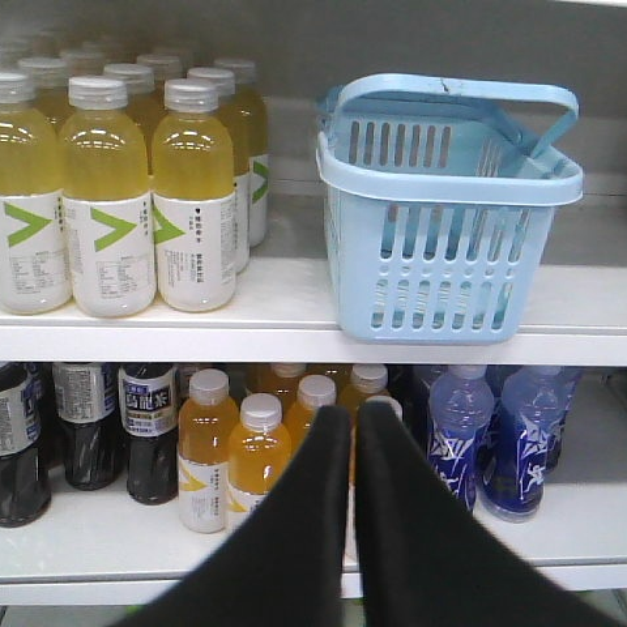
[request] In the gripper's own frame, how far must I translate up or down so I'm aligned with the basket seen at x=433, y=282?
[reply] 0.108 m down
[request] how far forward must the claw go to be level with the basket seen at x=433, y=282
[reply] 0.362 m
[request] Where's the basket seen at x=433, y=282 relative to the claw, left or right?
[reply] Right
